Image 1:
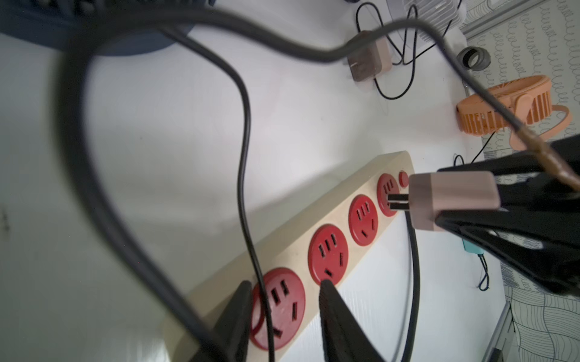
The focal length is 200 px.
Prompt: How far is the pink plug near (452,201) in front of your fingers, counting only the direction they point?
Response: Approximately 47 millimetres.

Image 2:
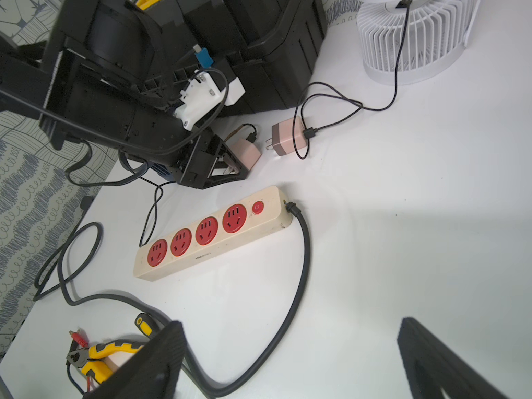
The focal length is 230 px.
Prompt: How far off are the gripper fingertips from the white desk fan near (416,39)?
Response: Approximately 322 millimetres.

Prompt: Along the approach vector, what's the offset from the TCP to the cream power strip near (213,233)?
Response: Approximately 191 millimetres.

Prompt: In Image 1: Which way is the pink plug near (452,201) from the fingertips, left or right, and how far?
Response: 105 millimetres to the right.

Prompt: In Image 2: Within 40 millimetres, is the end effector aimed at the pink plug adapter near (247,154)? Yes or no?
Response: No.

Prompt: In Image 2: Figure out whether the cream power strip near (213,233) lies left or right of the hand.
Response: Left.

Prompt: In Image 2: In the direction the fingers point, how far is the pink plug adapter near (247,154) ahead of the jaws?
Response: Approximately 291 millimetres.

